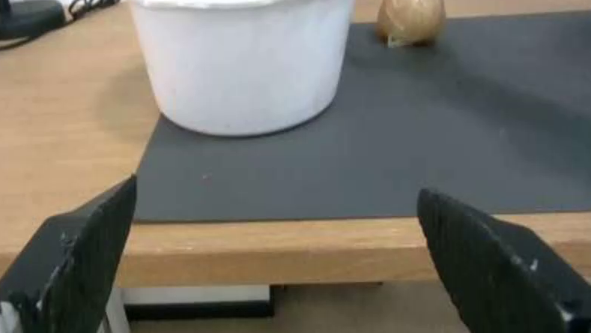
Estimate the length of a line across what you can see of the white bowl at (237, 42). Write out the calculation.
Actual span ~ 18.6 cm
Edges: (140, 48), (347, 37)
Apparent span = sqrt((347 - 140)**2 + (48 - 37)**2) = 207 px
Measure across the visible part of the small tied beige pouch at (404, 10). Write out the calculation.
Actual span ~ 8.1 cm
Edges: (378, 13), (445, 8)
Apparent span = sqrt((445 - 378)**2 + (13 - 8)**2) = 67 px
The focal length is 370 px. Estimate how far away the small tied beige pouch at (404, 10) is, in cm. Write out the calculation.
Depth = focal length * actual span / apparent span = 370 * 8.1 / 67 = 44.7 cm
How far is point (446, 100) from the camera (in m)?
0.365
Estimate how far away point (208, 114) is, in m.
0.317
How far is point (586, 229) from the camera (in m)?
0.236
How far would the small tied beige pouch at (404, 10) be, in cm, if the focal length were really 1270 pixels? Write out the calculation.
Depth = focal length * actual span / apparent span = 1270 * 8.1 / 67 = 153.5 cm
